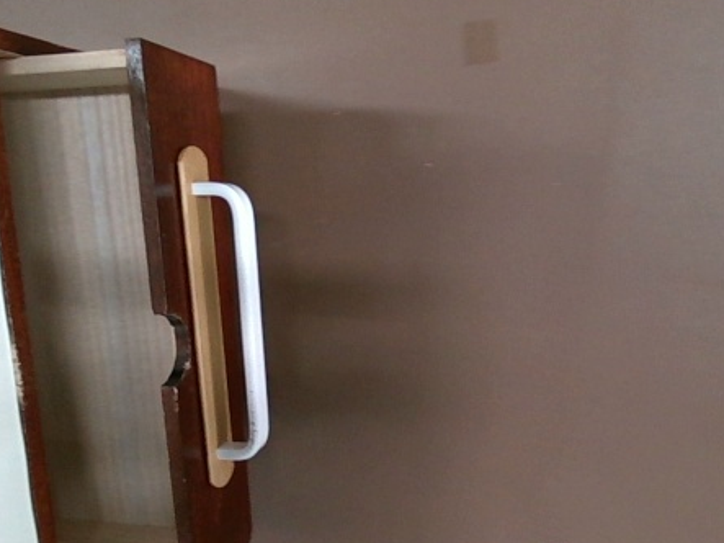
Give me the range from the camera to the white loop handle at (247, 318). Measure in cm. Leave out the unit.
36.5
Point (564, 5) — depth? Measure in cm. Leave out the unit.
41.7
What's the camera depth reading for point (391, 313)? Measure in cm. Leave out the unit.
49.0
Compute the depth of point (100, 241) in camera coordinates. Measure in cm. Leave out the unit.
38.2
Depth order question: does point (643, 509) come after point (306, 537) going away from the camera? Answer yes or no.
no
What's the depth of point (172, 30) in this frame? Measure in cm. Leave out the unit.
50.7
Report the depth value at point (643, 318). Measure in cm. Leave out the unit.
43.2
